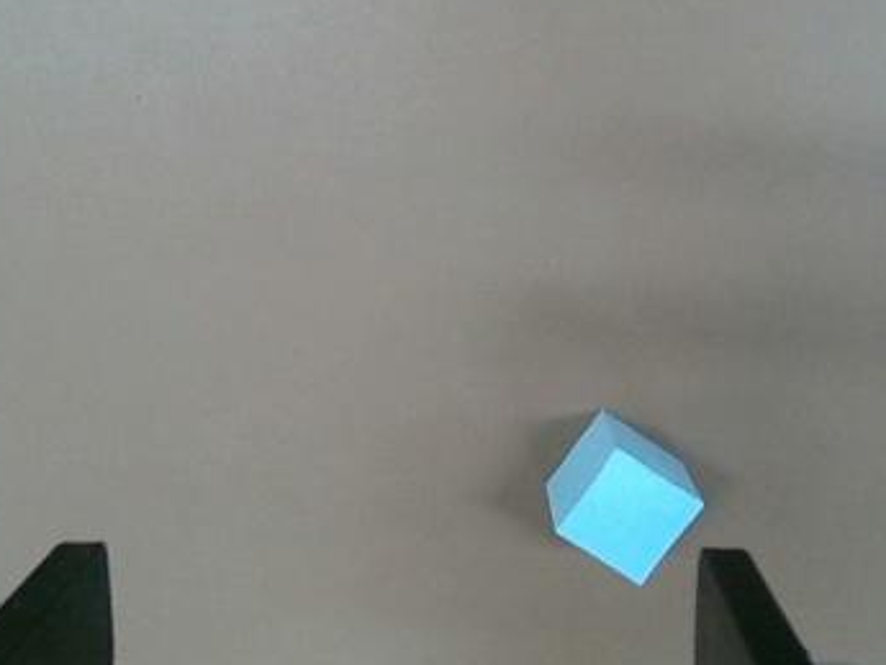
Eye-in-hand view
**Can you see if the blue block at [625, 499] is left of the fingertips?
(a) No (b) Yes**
a

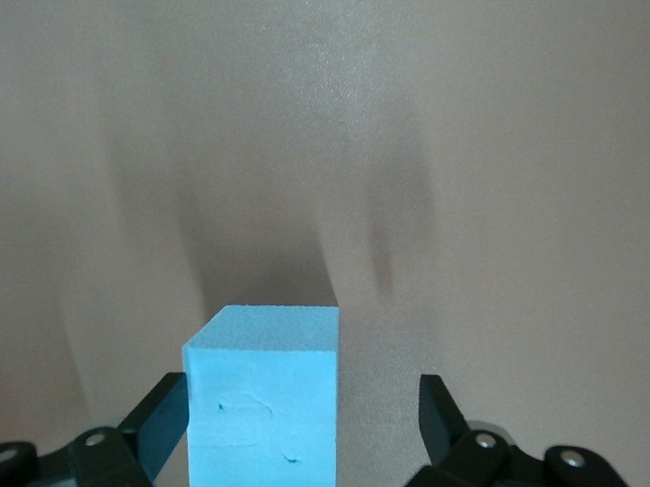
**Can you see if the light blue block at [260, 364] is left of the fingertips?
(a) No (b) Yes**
b

